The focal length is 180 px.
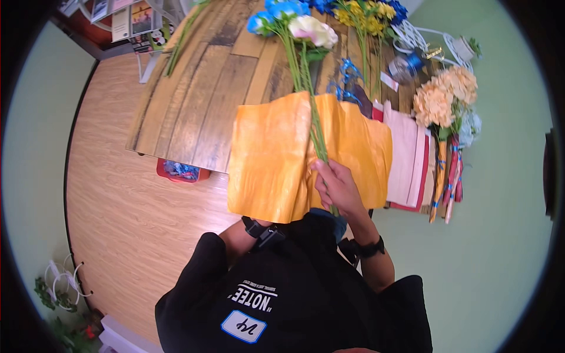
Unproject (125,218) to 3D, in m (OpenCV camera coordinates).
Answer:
(-1.218, 0.345, 1.003)

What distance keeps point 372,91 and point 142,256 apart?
1.694 m

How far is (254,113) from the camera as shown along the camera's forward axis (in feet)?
1.320

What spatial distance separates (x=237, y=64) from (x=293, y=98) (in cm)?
20.1

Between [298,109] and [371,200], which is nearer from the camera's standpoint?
[298,109]

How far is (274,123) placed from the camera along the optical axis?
0.376 m

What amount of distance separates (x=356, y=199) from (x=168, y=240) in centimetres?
126.8

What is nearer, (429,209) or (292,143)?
(292,143)

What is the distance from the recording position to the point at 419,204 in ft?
1.498

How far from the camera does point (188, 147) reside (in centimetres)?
39.0

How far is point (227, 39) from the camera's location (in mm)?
406

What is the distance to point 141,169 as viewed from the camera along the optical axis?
102.0cm

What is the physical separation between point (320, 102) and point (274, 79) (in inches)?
5.73

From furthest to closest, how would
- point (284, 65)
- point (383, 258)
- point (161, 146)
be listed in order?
point (284, 65)
point (161, 146)
point (383, 258)

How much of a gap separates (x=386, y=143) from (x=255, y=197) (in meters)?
0.341

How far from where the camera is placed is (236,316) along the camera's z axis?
16.1cm

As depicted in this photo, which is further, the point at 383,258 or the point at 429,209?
the point at 429,209

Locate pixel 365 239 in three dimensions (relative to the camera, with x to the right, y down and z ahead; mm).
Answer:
(174, 134, 329)

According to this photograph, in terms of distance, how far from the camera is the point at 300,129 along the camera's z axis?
0.342m

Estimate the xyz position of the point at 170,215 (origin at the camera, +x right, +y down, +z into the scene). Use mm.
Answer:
(-762, 285, 1061)

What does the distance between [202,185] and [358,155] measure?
3.230ft

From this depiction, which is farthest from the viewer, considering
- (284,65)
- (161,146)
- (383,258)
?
(284,65)

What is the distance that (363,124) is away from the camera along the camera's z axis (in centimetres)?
41.7
